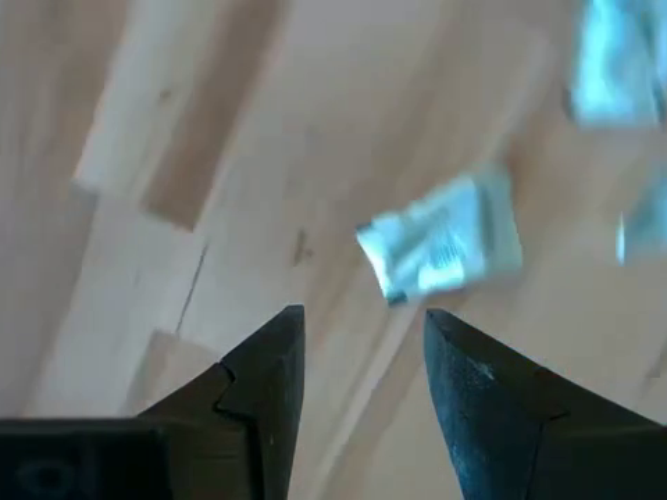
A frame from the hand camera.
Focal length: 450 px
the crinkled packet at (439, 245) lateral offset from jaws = 3 centimeters right
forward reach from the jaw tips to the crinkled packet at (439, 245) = 6 centimeters
